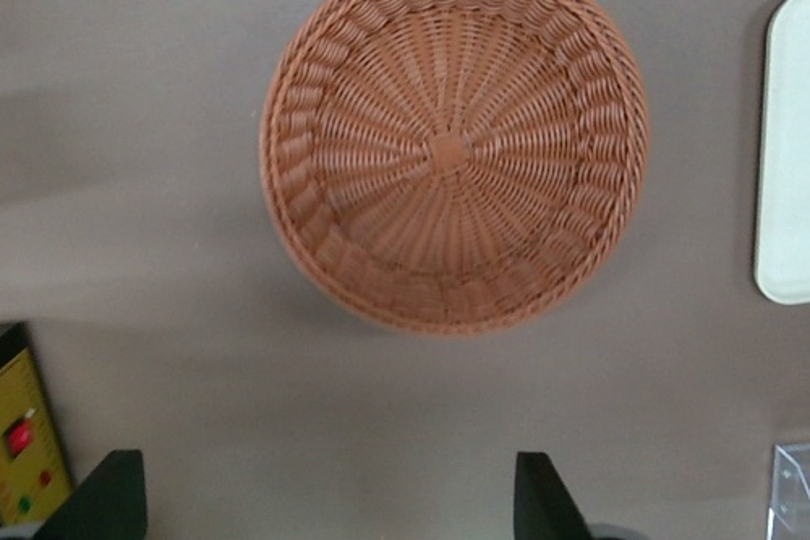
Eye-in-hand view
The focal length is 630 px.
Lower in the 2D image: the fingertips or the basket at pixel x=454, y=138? the fingertips
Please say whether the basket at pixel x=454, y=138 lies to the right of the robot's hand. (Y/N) Y
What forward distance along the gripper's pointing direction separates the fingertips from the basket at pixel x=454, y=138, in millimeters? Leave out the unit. 367
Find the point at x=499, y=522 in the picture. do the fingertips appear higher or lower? higher
